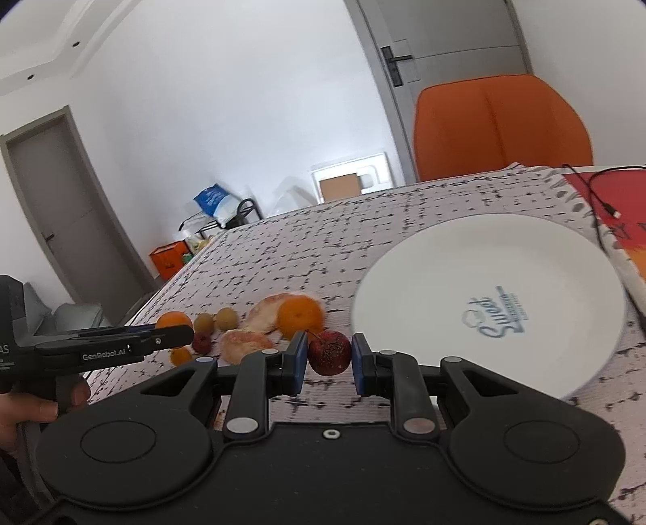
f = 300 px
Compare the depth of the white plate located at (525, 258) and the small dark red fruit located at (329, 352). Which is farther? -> the white plate
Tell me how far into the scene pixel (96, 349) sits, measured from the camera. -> 0.151 m
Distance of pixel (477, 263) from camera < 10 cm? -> no
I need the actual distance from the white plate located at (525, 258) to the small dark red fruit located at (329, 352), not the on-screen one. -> 0.200 m
